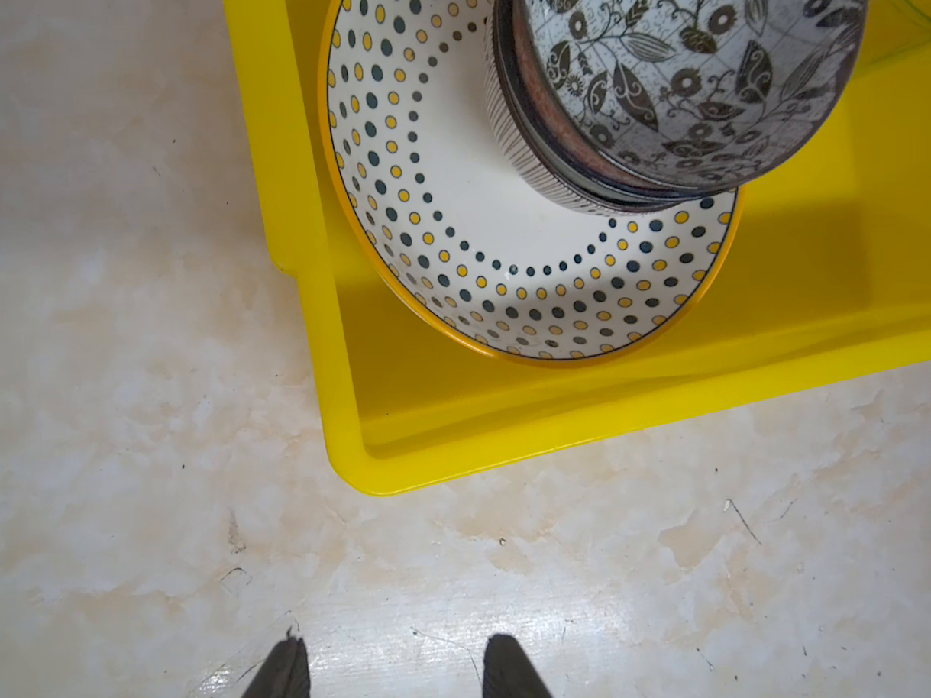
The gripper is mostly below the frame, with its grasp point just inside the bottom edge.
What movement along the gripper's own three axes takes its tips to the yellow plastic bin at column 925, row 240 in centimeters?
right by 30.8, then up by 2.4, then forward by 22.9
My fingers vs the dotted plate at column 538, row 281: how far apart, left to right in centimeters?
right by 7.4
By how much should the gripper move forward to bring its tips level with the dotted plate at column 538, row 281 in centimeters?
18.0
